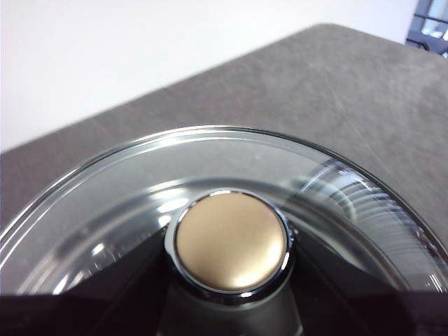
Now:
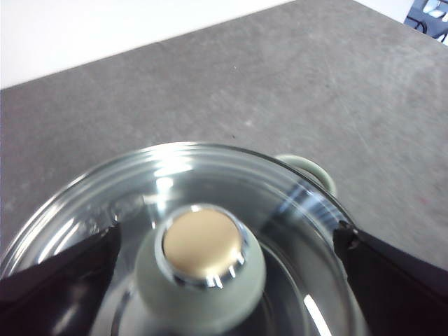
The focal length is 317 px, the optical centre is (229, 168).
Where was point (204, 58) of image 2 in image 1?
[209, 97]
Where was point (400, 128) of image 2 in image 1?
[415, 144]
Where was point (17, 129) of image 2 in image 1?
[31, 182]
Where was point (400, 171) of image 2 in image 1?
[423, 188]
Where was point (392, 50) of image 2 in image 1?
[395, 69]
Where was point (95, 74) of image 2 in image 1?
[105, 123]
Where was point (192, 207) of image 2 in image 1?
moved
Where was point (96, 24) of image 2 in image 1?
[104, 77]
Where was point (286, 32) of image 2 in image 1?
[287, 65]
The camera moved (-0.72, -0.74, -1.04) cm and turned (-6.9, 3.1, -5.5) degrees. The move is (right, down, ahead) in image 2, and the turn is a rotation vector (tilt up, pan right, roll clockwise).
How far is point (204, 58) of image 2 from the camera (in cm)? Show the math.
Match in image 1: (209, 97)
Lens distortion: small
Without the rotation = (209, 97) rotated by (6.9, -3.1, 5.5) degrees = (200, 53)
Parallax in y = 53 − 58 = -5 px, too small to triangulate
Estimated depth ≈ 60.4 cm
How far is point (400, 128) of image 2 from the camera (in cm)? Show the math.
Match in image 1: (415, 144)
Lens distortion: small
Without the rotation = (415, 144) rotated by (6.9, -3.1, 5.5) degrees = (398, 123)
Parallax in y = 123 − 128 = -5 px, too small to triangulate
Estimated depth ≈ 51.7 cm
